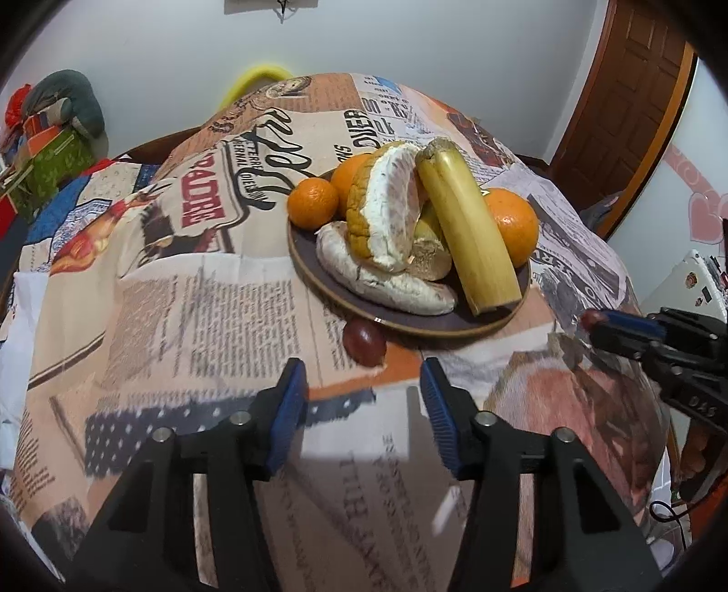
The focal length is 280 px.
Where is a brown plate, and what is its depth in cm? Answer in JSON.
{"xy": [458, 323], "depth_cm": 16.2}
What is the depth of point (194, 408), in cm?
10.9
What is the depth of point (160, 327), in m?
0.131
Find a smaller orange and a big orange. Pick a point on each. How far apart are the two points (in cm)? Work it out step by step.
Smaller orange: pixel (312, 204), depth ≈ 17.7 cm
Big orange: pixel (514, 214), depth ≈ 17.2 cm
Gap in the image plane ≈ 14.0 cm
Depth gap = 17.7 − 17.2 = 0.5 cm
Total distance = √(gap in the image plane² + depth gap²) = √(14.0² + 0.5²) = 14.0 cm
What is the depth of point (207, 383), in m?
0.120
